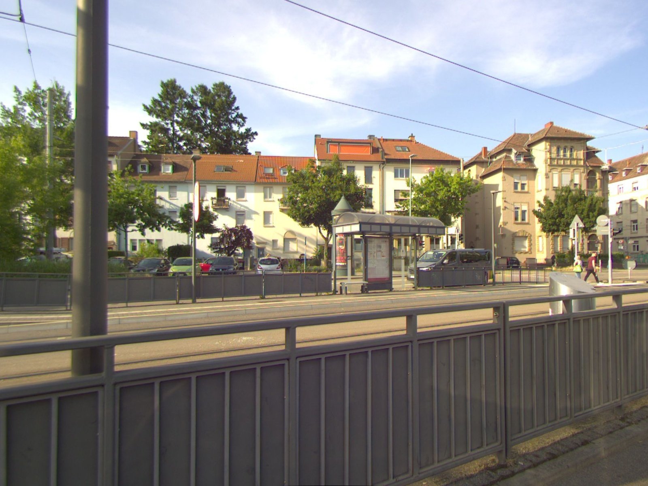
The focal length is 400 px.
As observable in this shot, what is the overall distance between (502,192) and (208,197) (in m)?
37.0

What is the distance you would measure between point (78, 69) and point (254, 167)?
163 feet

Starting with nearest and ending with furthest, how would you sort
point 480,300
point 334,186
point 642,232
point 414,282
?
1. point 480,300
2. point 414,282
3. point 334,186
4. point 642,232

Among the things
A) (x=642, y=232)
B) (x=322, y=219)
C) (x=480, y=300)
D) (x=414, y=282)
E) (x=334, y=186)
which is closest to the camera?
(x=480, y=300)

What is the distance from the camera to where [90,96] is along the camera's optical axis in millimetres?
1419

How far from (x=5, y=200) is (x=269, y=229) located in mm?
29084

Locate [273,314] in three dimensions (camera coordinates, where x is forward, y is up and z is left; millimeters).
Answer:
(10371, -1789, 1291)

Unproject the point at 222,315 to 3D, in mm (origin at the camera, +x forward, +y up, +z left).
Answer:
(10270, -1779, 2599)

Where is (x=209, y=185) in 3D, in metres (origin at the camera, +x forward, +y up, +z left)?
(47.92, 6.60, 13.66)

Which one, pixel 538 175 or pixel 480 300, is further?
pixel 538 175

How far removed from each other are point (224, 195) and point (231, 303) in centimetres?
3793

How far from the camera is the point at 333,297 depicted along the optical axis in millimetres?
12496

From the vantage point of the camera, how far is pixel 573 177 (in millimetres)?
49802

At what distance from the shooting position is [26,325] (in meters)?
8.48

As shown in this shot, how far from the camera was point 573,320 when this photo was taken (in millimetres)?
6901

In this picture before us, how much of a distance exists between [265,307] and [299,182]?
1080 inches

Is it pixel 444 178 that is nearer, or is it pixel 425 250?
pixel 444 178

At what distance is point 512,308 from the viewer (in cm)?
1118

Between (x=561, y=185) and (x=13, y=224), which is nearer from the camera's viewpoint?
(x=13, y=224)

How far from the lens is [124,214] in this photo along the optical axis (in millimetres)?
22660

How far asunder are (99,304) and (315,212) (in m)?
27.8

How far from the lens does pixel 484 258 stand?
2246 centimetres

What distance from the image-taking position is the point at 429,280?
1797 centimetres
